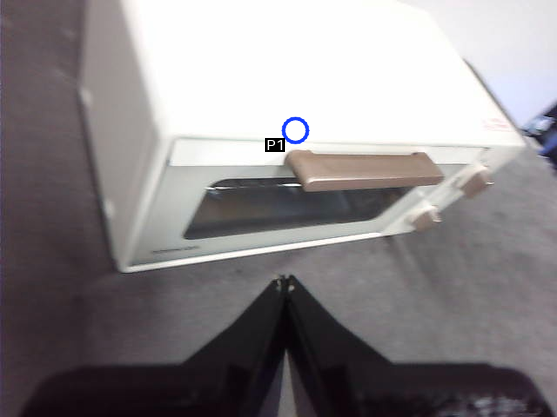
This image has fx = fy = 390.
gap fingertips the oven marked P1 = 5.6 in
